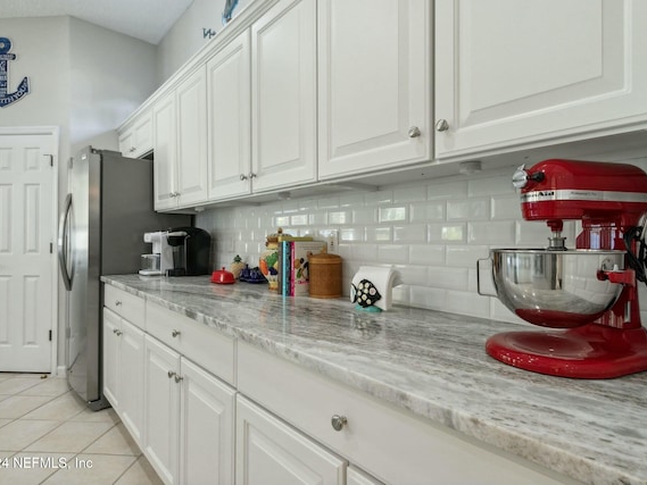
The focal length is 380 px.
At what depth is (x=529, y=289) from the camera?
2.42 feet

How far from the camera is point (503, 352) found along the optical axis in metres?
0.76

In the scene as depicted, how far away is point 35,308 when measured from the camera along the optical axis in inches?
138

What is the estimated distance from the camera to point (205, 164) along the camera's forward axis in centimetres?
219

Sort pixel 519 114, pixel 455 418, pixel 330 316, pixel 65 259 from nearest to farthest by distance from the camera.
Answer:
pixel 455 418 < pixel 519 114 < pixel 330 316 < pixel 65 259

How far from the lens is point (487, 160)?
1.06 metres

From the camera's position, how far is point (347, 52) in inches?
50.5

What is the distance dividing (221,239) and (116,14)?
2.36 meters

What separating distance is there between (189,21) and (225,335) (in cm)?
315

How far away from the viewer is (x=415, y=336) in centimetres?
100

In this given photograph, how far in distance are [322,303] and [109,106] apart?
3383 millimetres

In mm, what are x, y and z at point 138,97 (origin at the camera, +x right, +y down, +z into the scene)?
(-1883, -1481, 3941)

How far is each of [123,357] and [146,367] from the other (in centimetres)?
45

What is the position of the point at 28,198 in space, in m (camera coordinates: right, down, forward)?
(-2.67, -0.40, 3.53)

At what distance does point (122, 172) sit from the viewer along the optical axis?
9.11ft

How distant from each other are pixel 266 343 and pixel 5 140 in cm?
388

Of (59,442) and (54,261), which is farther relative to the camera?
(54,261)

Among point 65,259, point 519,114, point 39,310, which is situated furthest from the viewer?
point 39,310

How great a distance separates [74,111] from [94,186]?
4.43 ft

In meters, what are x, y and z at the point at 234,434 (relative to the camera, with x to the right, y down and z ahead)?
(-0.26, 0.57, 1.15)

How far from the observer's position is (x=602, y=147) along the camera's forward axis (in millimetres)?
894

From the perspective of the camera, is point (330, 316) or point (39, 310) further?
point (39, 310)

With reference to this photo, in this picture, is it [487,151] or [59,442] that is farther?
[59,442]
